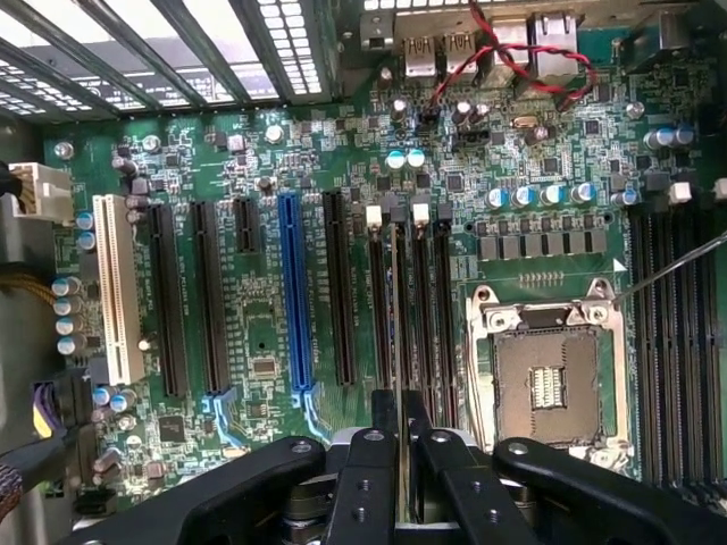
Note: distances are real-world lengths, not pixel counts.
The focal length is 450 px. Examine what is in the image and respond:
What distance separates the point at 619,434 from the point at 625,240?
9.4cm

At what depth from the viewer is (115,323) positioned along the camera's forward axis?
200mm

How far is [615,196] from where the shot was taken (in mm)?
211

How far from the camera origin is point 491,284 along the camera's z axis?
21.3 centimetres

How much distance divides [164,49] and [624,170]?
0.203 meters

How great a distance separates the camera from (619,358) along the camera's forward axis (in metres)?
0.213

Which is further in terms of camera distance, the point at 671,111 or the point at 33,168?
the point at 671,111

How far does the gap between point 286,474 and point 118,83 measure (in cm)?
16.5

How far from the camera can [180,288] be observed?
212mm

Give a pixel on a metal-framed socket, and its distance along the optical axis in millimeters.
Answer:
(545, 380), 214 millimeters

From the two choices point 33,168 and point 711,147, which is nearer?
point 33,168

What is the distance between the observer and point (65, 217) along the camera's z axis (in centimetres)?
20.6

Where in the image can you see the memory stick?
[400,455]

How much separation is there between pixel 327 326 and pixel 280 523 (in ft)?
0.391

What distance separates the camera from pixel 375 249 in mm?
210

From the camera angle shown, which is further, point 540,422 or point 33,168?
point 540,422

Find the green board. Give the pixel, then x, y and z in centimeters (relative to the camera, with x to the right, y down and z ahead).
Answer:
(262, 329), at (-4.8, 2.5, 21.5)

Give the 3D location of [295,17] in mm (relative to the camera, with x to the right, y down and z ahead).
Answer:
(-20, -79, 134)

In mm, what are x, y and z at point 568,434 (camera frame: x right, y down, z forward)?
(99, 76, 214)

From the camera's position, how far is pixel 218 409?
0.659ft
